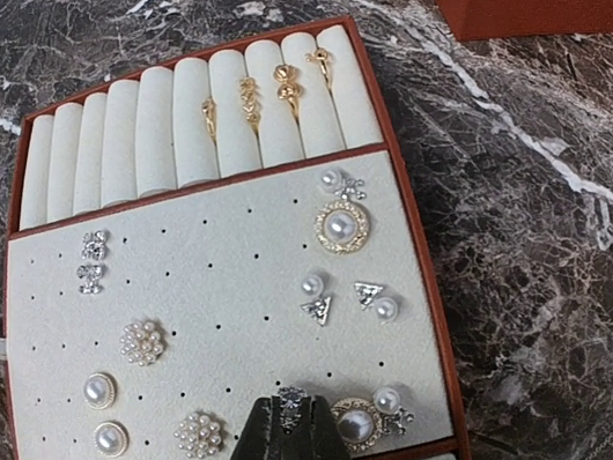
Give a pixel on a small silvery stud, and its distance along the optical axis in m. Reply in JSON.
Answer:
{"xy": [293, 401], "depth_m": 0.096}

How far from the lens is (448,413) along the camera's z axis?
0.310 feet

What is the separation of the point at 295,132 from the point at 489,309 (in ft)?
0.29

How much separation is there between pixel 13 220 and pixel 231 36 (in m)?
0.13

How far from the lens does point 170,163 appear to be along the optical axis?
0.13 m

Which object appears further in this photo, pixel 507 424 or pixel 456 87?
pixel 456 87

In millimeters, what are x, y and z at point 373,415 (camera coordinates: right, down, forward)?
(18, 48, 95)

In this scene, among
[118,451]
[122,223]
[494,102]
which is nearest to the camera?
[118,451]

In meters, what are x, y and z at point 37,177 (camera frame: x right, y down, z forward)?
(-0.109, -0.020, 0.134)

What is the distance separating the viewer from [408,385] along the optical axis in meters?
0.10

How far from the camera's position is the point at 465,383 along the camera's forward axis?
0.12 meters

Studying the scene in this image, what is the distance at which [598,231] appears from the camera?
125 millimetres

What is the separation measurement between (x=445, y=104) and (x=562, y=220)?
0.07 m

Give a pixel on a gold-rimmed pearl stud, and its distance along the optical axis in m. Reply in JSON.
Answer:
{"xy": [355, 422], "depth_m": 0.094}

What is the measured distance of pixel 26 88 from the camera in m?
0.19

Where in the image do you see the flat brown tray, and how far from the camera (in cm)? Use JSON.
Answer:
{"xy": [429, 281], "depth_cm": 10.4}

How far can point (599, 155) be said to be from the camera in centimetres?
13.4

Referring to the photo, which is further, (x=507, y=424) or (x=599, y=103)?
(x=599, y=103)

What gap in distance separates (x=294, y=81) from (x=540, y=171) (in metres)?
0.10

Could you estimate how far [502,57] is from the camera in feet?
0.50
